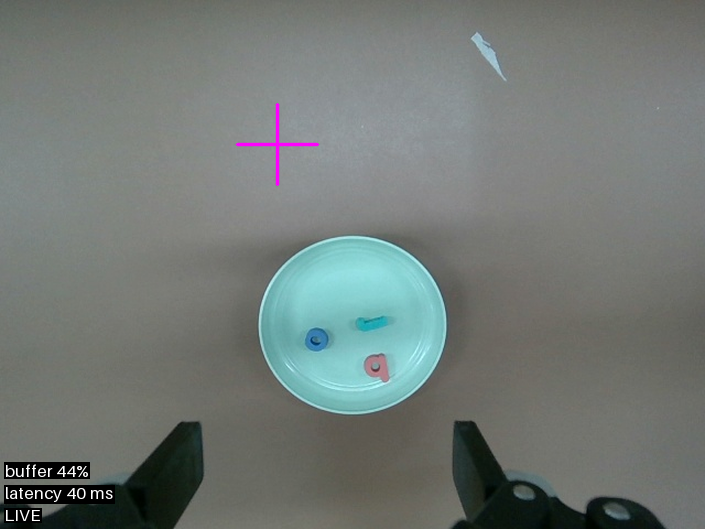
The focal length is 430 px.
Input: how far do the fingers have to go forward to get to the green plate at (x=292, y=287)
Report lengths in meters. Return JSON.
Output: {"estimate_m": 0.294}
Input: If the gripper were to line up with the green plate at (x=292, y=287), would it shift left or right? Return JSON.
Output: {"estimate": "left"}
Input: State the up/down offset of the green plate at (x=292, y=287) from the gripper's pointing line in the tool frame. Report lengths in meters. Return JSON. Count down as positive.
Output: {"down_m": -0.018}
